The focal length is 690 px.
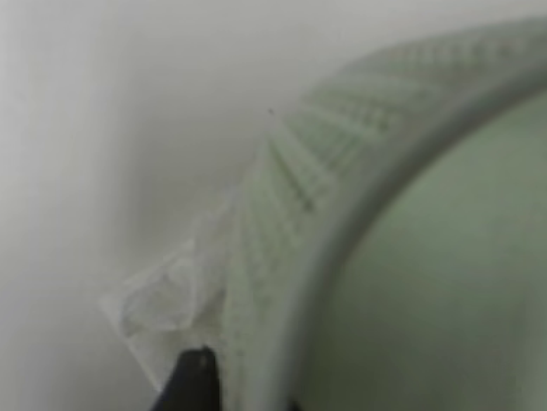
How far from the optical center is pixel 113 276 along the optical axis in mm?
184

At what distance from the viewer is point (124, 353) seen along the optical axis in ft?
0.621

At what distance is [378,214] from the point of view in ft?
0.517

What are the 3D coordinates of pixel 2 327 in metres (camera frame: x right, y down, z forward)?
(-0.073, 0.033, 0.180)

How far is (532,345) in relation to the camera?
0.170m

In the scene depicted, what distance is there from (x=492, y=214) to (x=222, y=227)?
66 millimetres

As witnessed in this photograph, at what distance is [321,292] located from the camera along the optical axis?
0.157 m

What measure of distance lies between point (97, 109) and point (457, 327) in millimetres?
103

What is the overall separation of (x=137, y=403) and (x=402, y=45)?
12.1 centimetres

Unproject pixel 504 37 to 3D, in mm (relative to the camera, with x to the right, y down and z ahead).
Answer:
(57, -42, 181)

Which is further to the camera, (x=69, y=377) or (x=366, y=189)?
(x=69, y=377)

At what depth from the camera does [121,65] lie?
0.569ft

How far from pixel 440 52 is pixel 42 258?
0.116 m

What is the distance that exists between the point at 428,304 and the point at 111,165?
86 millimetres

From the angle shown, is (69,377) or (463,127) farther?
(69,377)

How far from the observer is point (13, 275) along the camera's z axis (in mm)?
178

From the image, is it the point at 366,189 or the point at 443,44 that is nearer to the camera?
the point at 366,189

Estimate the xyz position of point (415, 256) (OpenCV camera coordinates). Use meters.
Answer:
(0.032, 0.012, 0.160)

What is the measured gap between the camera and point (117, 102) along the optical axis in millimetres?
175

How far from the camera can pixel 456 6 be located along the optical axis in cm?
18.8

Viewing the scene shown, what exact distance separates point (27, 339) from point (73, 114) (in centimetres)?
6.3
